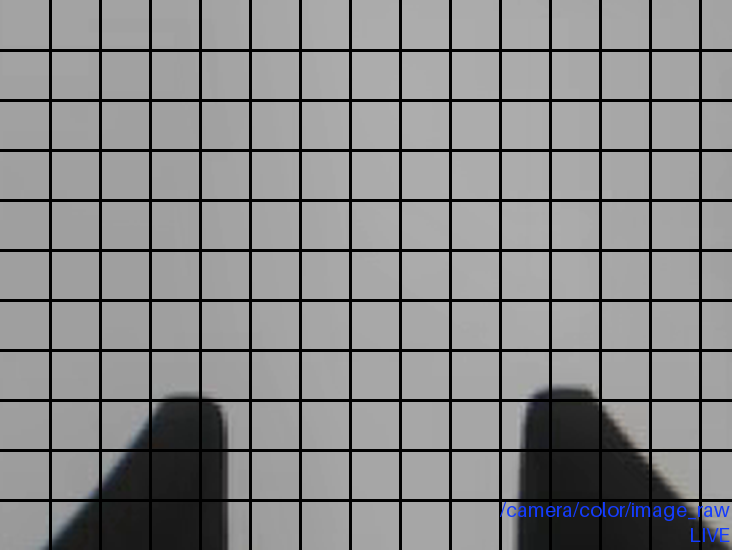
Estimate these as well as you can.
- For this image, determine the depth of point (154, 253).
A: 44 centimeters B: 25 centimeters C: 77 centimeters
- A
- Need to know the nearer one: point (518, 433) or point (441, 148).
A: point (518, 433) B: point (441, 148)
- A
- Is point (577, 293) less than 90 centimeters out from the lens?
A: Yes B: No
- A
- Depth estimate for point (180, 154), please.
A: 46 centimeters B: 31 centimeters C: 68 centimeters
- A
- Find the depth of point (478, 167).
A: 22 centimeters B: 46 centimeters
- B
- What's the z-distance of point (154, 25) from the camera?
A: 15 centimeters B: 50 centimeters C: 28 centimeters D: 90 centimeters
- B
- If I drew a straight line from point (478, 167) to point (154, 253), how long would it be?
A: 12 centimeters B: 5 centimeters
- A
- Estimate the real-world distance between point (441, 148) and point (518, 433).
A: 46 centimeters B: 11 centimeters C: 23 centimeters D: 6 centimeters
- B
